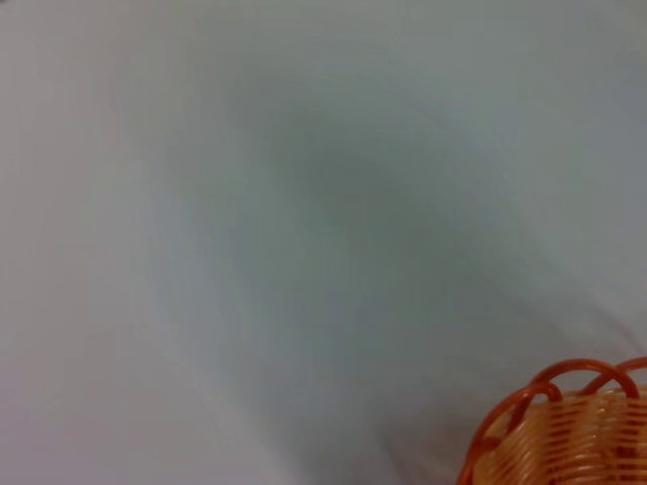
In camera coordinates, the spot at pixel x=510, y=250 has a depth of 0.264 metres.
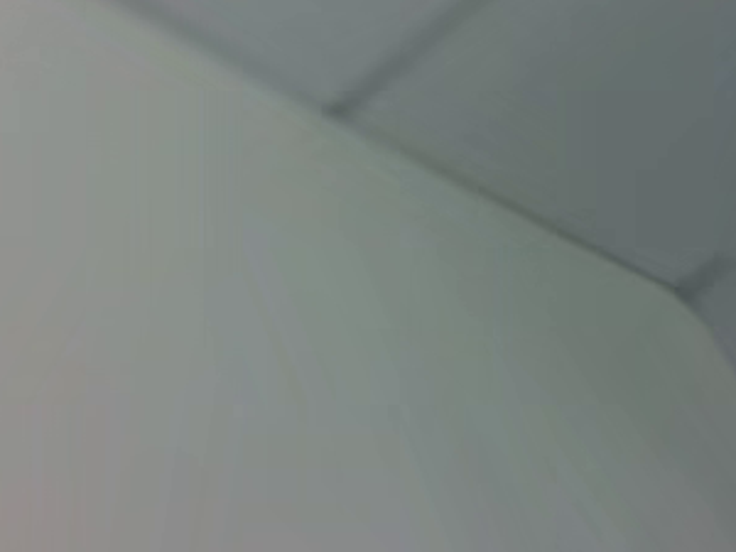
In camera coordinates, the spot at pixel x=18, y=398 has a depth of 0.305 metres.
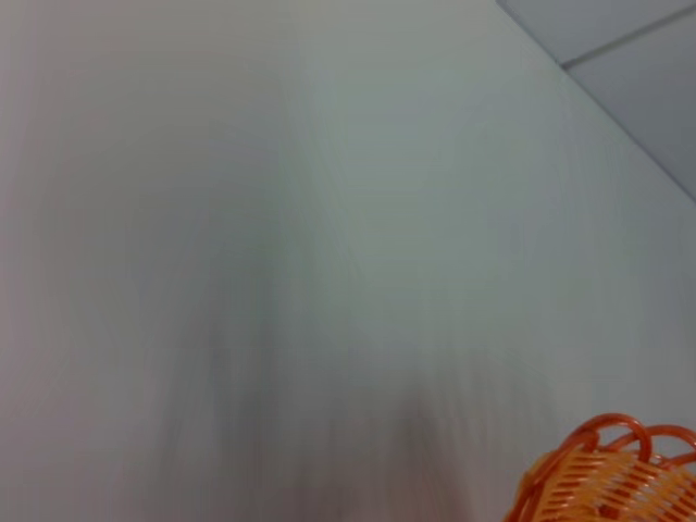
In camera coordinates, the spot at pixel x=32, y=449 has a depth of 0.148 metres.
